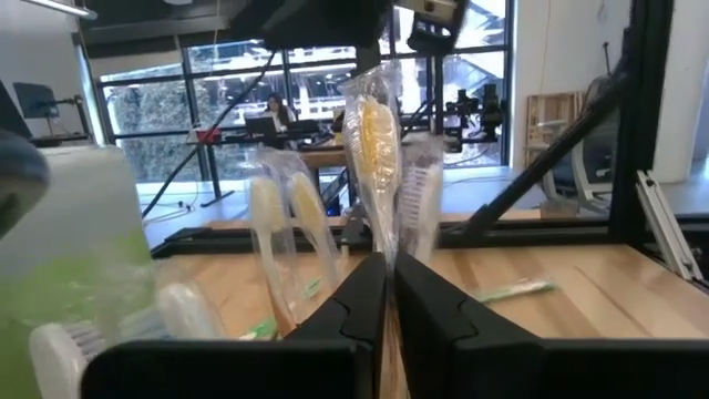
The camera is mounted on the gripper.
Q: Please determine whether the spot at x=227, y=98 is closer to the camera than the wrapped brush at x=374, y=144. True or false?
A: false
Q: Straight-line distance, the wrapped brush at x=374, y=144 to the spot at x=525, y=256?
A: 0.46 m
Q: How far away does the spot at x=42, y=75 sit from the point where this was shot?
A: 3.89 m
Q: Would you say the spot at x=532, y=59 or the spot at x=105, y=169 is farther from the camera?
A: the spot at x=532, y=59
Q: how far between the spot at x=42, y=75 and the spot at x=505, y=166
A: 5.27 m
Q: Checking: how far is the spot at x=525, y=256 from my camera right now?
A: 0.50 m
